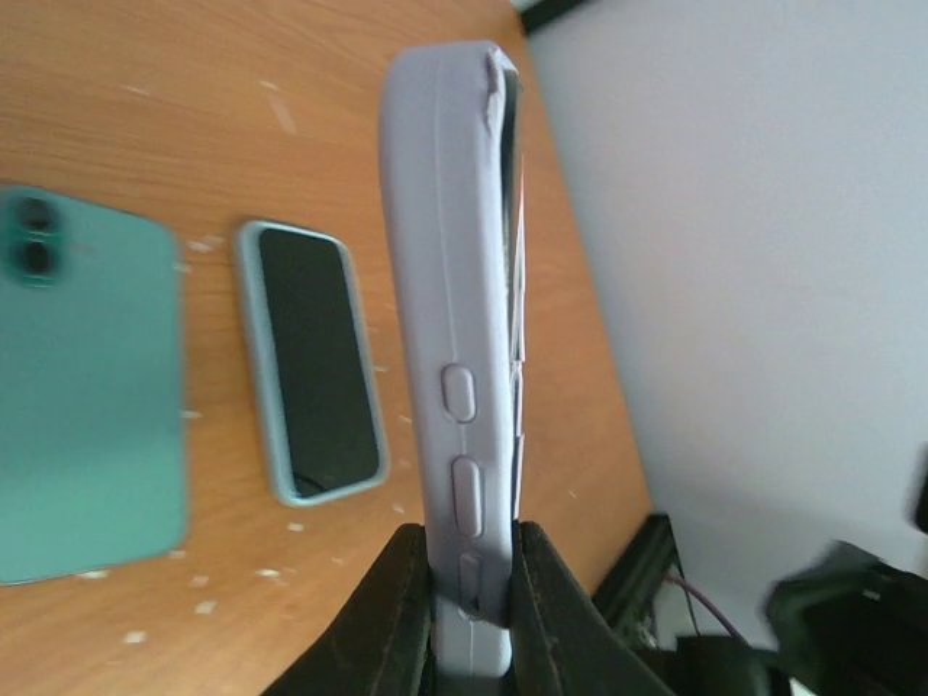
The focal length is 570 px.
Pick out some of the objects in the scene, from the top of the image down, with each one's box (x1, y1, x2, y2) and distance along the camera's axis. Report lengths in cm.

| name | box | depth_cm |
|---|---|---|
| teal phone case | [0, 186, 187, 584] | 21.5 |
| light blue smartphone | [238, 220, 389, 506] | 30.3 |

